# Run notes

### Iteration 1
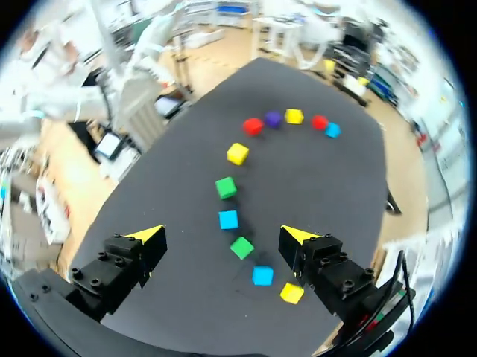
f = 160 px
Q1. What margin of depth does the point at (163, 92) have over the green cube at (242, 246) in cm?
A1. 133.4


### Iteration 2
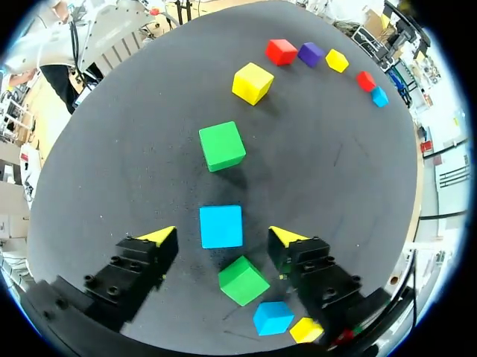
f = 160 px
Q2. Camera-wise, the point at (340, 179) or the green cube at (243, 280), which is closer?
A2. green cube at (243, 280)

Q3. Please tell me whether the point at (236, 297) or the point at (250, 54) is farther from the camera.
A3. point at (250, 54)

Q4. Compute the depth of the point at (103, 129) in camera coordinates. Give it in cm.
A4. 14.0


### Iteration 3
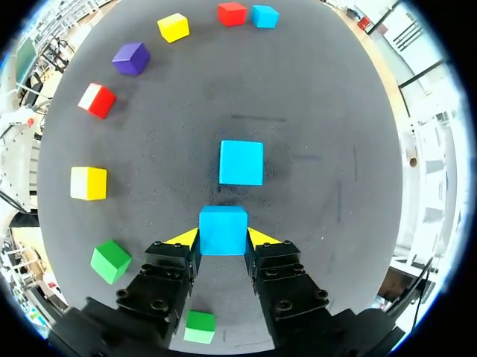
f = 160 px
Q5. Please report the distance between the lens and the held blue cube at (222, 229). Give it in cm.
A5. 9.1

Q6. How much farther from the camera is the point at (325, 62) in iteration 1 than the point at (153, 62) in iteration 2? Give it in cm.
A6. 205.5

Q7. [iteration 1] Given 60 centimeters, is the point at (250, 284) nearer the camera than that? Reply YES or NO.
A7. YES

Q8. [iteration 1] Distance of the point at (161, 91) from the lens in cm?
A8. 56.0

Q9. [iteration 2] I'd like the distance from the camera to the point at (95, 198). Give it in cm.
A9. 12.6

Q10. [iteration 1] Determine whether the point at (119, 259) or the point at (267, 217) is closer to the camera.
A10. point at (119, 259)

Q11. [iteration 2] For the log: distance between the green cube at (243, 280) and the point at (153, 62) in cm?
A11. 27.0

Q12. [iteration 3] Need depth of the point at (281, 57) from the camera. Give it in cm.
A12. 14.8

